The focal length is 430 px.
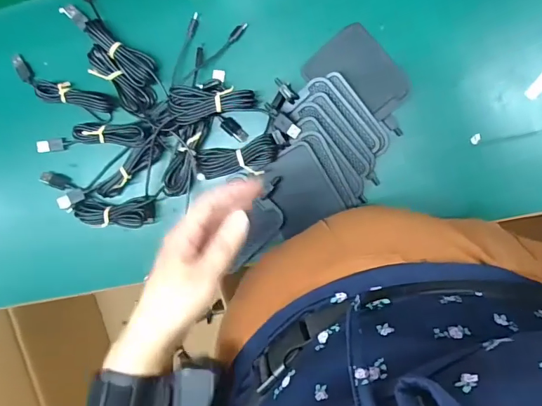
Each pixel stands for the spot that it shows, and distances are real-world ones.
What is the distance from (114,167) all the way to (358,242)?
29.8cm

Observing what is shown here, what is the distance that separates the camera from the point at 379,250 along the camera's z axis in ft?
1.056

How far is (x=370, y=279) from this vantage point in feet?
1.007

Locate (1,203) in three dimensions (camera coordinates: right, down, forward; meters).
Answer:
(-0.467, 0.001, 0.739)

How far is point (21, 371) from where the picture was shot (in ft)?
2.528

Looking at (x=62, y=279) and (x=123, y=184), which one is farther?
(x=62, y=279)

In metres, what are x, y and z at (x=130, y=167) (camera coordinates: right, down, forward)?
(-0.157, -0.040, 0.478)

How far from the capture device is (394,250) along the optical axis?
12.59 inches

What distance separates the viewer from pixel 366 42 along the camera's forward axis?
0.451 m

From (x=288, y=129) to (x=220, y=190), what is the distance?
13.5 cm

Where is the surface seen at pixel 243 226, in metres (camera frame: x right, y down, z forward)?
(-0.021, 0.018, 0.329)

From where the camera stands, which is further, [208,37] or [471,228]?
[208,37]

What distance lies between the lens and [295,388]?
26.2cm

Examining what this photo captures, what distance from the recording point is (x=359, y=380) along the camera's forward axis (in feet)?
0.633

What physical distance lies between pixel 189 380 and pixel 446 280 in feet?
0.610

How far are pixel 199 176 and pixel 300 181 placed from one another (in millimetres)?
114

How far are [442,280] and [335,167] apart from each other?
0.623ft

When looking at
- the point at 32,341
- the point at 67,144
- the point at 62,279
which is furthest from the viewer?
the point at 62,279

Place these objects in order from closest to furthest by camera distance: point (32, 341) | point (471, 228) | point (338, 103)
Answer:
point (471, 228)
point (338, 103)
point (32, 341)

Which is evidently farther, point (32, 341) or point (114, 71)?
point (32, 341)

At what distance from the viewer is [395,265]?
1.021 feet

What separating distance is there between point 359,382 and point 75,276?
84.1cm

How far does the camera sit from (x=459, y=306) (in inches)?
10.51
